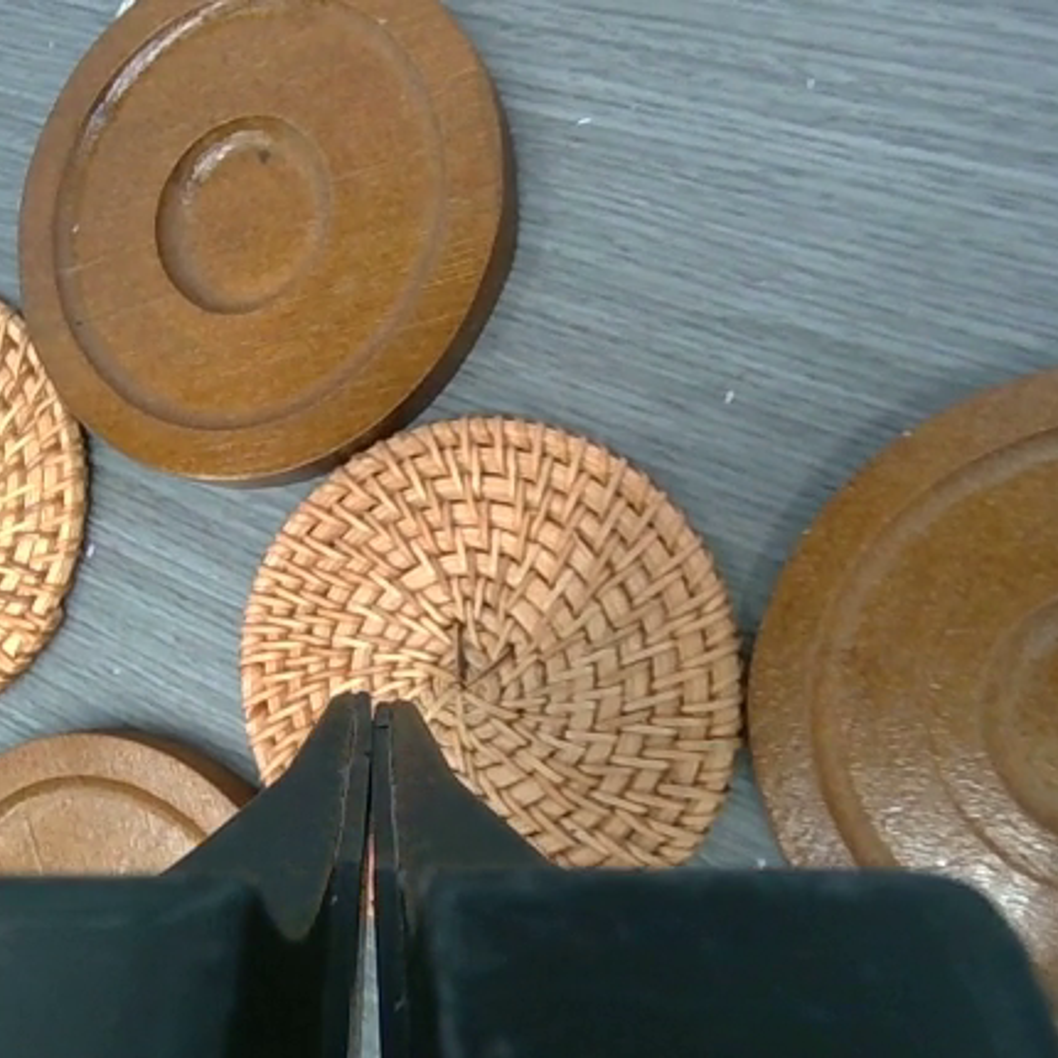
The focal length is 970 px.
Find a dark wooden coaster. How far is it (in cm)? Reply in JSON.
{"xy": [72, 800], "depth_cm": 20.7}
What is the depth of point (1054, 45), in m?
0.16
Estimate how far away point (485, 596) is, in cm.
18.1
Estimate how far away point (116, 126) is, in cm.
20.7
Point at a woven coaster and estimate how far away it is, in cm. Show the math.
Position in the image: (488, 572)
Opposite edges: (265, 565), (739, 696)
Apparent size = sqrt((739 - 265)^2 + (696 - 565)^2) = 492 px
Real size ≈ 9.3 cm
Distance from the camera = focal length * real size / apparent size = 970 * 9.3 / 492 = 18.3 cm
